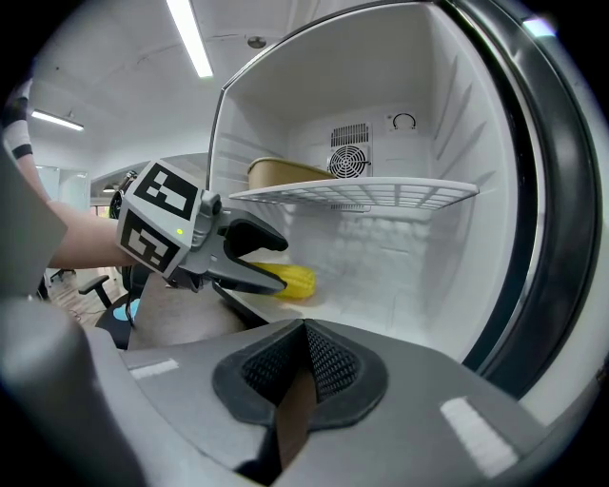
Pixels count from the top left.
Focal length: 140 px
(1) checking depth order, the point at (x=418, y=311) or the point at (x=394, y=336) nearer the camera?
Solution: Looking at the point at (x=418, y=311) and the point at (x=394, y=336), what sits nearer the lens is the point at (x=394, y=336).
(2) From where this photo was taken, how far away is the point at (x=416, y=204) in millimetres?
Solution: The z-distance from the camera to the point at (x=416, y=204) is 195 mm.
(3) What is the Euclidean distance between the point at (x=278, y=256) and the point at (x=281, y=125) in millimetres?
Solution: The Euclidean distance from the point at (x=278, y=256) to the point at (x=281, y=125) measures 373 mm.
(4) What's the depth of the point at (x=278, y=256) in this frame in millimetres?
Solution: In this image, the depth of the point at (x=278, y=256) is roughly 417 mm.
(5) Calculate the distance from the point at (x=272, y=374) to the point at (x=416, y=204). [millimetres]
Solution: A straight line from the point at (x=272, y=374) to the point at (x=416, y=204) would be 275 mm long.
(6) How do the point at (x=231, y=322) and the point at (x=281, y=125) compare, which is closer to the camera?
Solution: Out of the point at (x=231, y=322) and the point at (x=281, y=125), closest to the camera is the point at (x=231, y=322).
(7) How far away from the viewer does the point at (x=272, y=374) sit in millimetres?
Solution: The point at (x=272, y=374) sits 63 mm from the camera.
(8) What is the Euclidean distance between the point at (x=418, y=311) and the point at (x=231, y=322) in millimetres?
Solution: The distance of the point at (x=418, y=311) from the point at (x=231, y=322) is about 319 mm.
